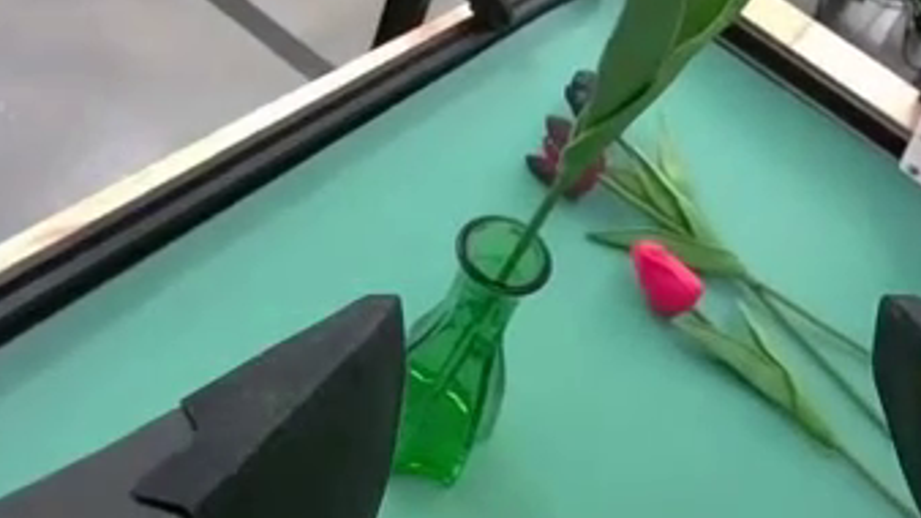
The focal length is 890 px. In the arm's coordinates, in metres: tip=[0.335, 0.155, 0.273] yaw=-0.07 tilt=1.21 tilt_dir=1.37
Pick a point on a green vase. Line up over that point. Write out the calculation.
Green vase: at (456, 358)
Spot straight below the gripper: below the picture
Gap right in the picture ≈ 0.013 m
Gap up in the picture ≈ 0.151 m
Picture right, in the arm's axes = (cos(yaw), sin(yaw)) = (cos(-0.07), sin(-0.07)) = (0.998, -0.070)
Picture up, in the arm's axes = (-sin(yaw), cos(yaw)) = (0.070, 0.998)
Move = gap right × picture right + gap up × picture up = 0.013 × (0.998, -0.070) + 0.151 × (0.070, 0.998) = (0.024, 0.150) m
New position = tip + move = (0.335, 0.155) + (0.024, 0.150) = (0.359, 0.305) m
Length of the move = √(0.024² + 0.150²) = 0.152 m
Lined up to begin with (within 0.02 m)? 0.152 ≥ 0.02, so no
